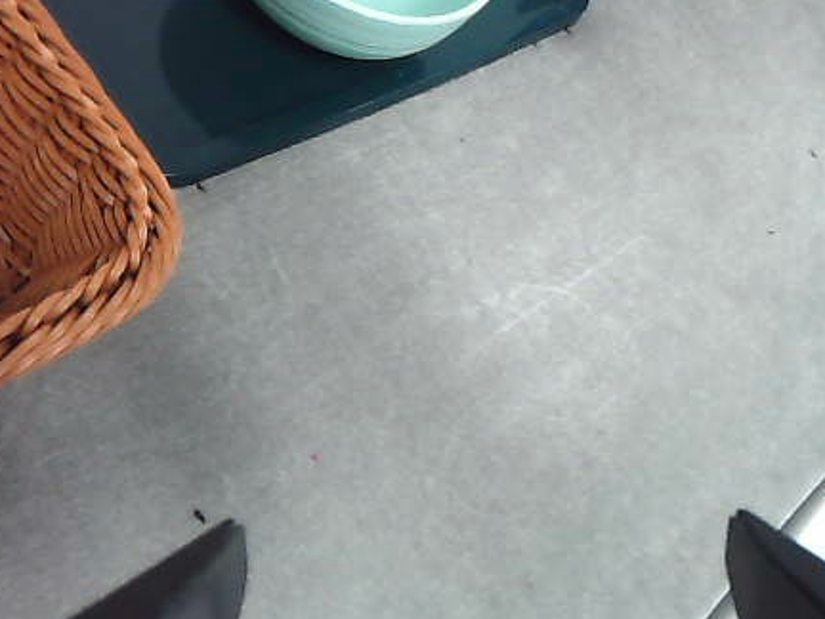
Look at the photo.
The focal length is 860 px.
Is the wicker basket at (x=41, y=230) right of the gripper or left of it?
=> Left, I think.
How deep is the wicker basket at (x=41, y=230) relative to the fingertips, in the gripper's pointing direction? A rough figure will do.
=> Around 6 inches forward.
